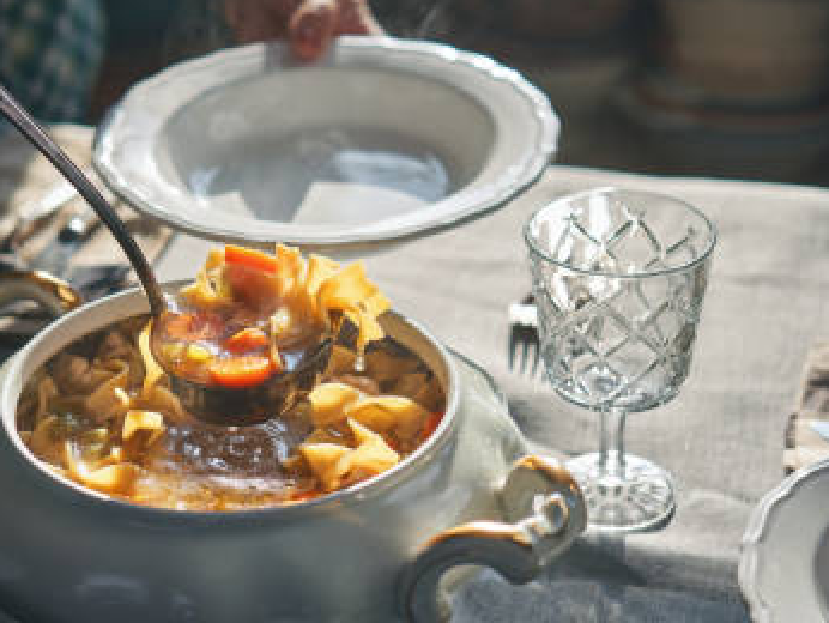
The metal ladle lies at roughly 90.4cm from the camera.
The vector from the clear drinking glass seen at x=619, y=329 to the white plate seen at x=324, y=142 has a length of 29.8cm.
Between the spot at pixel x=178, y=317 and the metal ladle seen at x=20, y=118, the distance is 10.7cm.
The distance between the lens and the clear drinking glass seen at x=619, y=329 is 92.7cm.
The white plate seen at x=324, y=142 sits 118.5cm from the camera.
